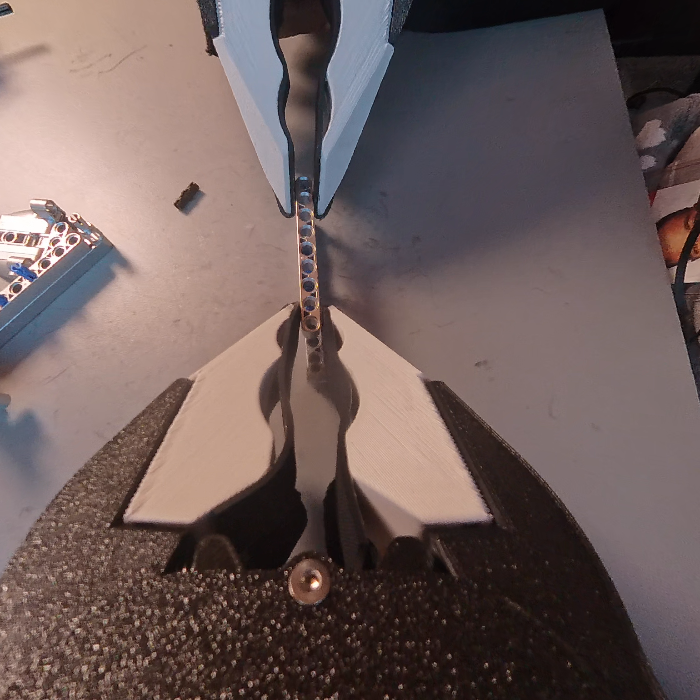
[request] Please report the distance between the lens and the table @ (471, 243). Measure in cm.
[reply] 18.8
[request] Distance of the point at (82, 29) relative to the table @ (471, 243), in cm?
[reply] 27.4
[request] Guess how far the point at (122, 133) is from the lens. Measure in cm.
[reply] 19.5
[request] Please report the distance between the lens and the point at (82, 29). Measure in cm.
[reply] 21.5
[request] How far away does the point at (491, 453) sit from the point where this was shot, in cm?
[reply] 8.0
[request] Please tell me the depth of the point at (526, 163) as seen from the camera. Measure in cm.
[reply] 20.3
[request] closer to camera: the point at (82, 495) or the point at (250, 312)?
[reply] point at (82, 495)
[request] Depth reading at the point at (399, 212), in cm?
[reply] 19.1
